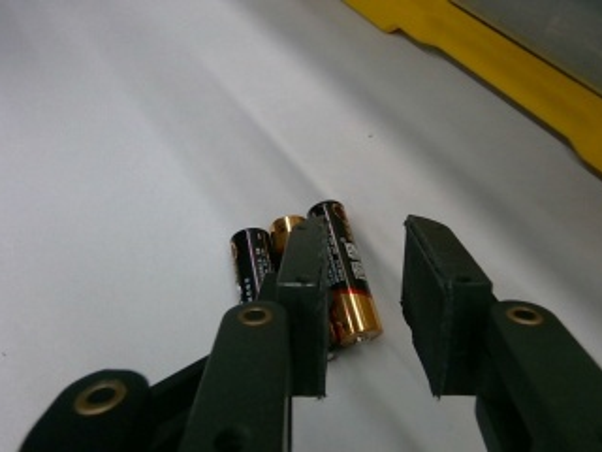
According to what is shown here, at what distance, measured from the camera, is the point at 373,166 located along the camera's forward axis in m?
0.167

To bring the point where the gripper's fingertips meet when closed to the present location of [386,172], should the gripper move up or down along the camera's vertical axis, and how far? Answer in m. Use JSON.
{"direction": "up", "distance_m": 0.030}

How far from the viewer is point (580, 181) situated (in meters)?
0.155

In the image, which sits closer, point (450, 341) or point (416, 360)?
point (450, 341)

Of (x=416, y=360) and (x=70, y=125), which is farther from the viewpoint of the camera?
(x=70, y=125)

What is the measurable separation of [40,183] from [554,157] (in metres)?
0.212

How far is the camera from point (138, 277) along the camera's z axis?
0.148m

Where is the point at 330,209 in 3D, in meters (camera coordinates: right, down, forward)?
(0.010, -0.005, 0.139)

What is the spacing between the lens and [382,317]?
0.437ft

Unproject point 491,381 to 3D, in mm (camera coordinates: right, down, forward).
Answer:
(34, 27, 69)

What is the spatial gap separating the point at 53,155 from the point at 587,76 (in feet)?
0.721

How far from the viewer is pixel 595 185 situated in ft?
0.505

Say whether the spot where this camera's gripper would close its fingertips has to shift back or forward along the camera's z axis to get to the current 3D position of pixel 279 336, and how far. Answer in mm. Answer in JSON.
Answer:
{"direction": "back", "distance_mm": 45}

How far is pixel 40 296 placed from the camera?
14.7cm

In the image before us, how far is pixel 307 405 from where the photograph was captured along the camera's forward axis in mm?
121

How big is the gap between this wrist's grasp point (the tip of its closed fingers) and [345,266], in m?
0.009

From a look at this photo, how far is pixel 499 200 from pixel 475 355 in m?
0.097

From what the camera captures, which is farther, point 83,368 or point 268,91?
point 268,91

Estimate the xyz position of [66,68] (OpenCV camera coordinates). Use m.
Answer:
(-0.117, -0.079, 0.213)

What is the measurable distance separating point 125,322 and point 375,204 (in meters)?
0.097

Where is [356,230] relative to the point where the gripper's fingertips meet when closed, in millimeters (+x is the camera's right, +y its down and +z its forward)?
(3, -7, 40)

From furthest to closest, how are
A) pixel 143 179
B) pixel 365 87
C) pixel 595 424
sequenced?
1. pixel 365 87
2. pixel 143 179
3. pixel 595 424

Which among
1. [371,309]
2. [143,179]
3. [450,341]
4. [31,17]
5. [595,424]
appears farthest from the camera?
[31,17]

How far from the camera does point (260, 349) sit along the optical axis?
6.3 centimetres

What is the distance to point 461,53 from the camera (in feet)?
0.590

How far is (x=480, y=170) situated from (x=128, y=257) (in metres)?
0.140

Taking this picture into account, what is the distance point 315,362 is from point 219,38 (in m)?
0.195
